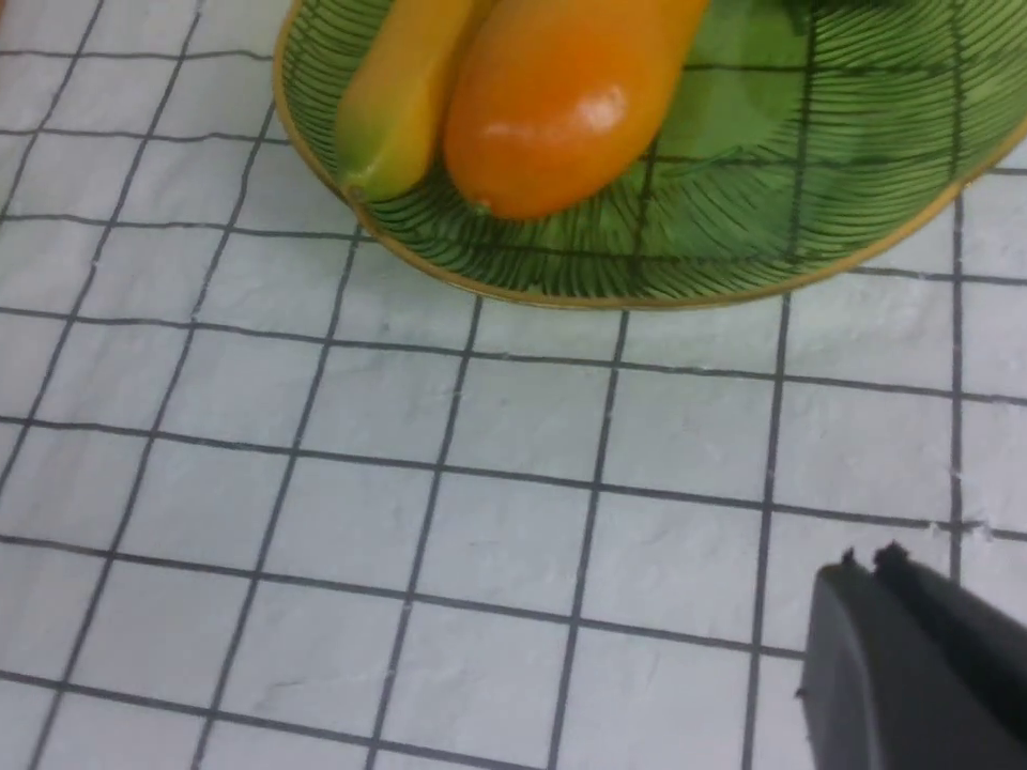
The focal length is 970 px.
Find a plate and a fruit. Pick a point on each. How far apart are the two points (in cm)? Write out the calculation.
Plate: at (856, 103), depth ≈ 32.1 cm
Fruit: at (571, 71), depth ≈ 28.5 cm
Offset in the image plane ≈ 9.6 cm
Depth offset = 32.1 − 28.5 = 3.6 cm
Straight-line distance = √(offset in the image plane² + depth offset²) = √(9.6² + 3.6²) = 10.3 cm
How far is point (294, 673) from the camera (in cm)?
27.1
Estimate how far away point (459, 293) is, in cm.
31.7
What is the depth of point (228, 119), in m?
0.370
